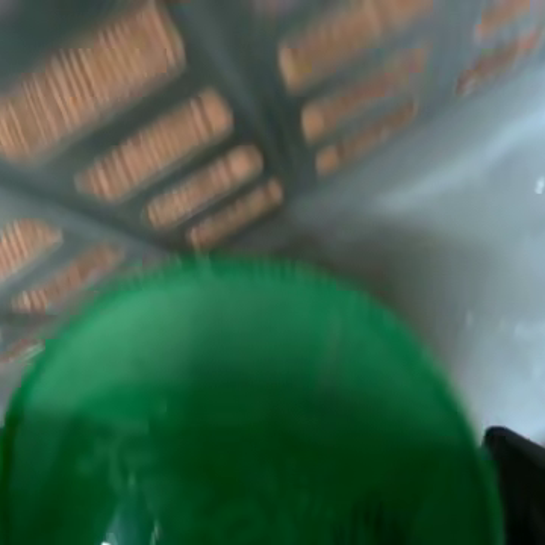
To bring the fingertips to the basket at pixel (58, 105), the gripper must move 2cm to the left, 6cm up and 1cm back.
